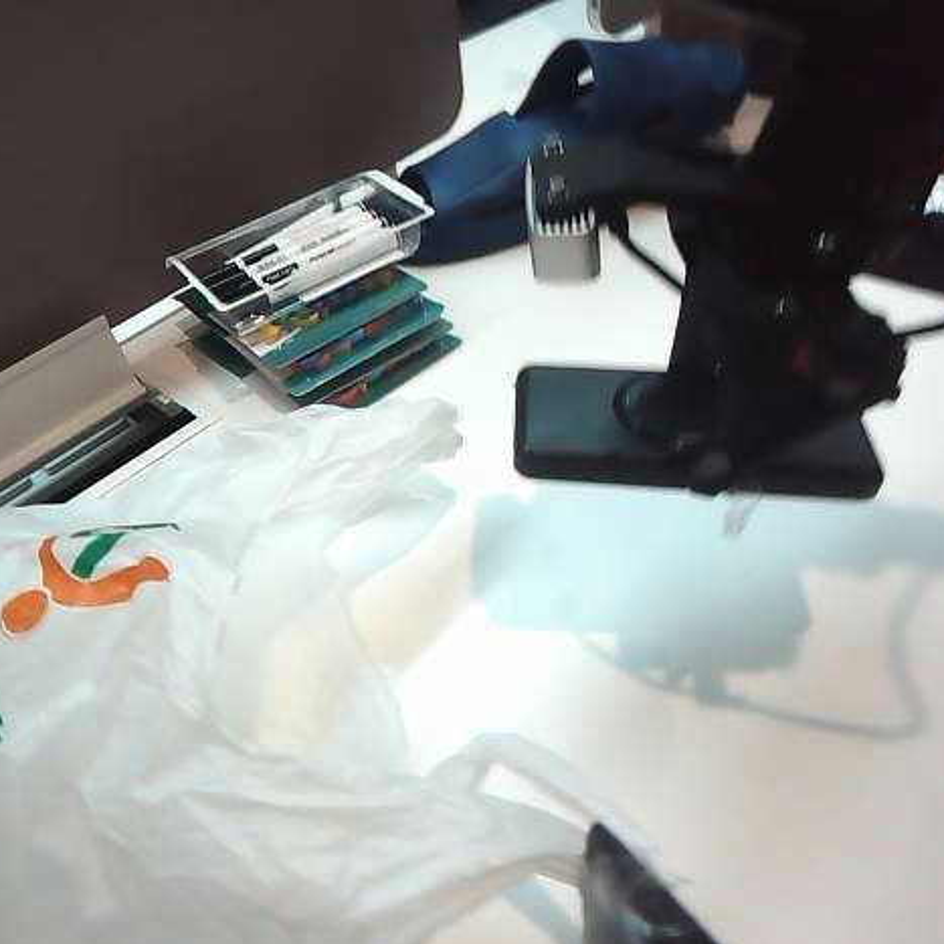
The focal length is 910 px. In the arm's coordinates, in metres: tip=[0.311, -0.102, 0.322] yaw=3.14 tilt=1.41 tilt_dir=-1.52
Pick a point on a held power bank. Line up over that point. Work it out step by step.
Held power bank: at (581, 427)
Where the gripper would land: below the picture
Offset right in the picture ≈ 0.067 m
Offset up in the picture ≈ 0.264 m
Picture right, in the arm's axes = (cos(yaw), sin(yaw)) = (cos(3.14), sin(3.14)) = (-1.000, 0.002)
Picture up, in the arm's axes = (-sin(yaw), cos(yaw)) = (-0.002, -1.000)
Move = offset right × picture right + offset up × picture up = 0.067 × (-1.000, 0.002) + 0.264 × (-0.002, -1.000) = (-0.068, -0.264) m
New position = tip + move = (0.311, -0.102) + (-0.068, -0.264) = (0.243, -0.366) m
Length of the move = √((-0.068)² + (-0.264)²) = 0.273 m
Already lined up (within 0.02 m)? 0.273 ≥ 0.02, so no
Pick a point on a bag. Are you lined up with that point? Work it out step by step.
Bag: at (182, 708)
Where the gripper would land: below the picture
Offset right in the picture ≈ -0.064 m
Offset up in the picture ≈ 0.106 m
Picture right, in the arm's axes = (cos(yaw), sin(yaw)) = (cos(3.14), sin(3.14)) = (-1.000, 0.002)
Picture up, in the arm's axes = (-sin(yaw), cos(yaw)) = (-0.002, -1.000)
Move = offset right × picture right + offset up × picture up = -0.064 × (-1.000, 0.002) + 0.106 × (-0.002, -1.000) = (0.064, -0.106) m
New position = tip + move = (0.311, -0.102) + (0.064, -0.106) = (0.375, -0.208) m
Length of the move = √(0.064² + (-0.106)²) = 0.124 m
Lined up (within 0.02 m)? 0.124 ≥ 0.02, so no
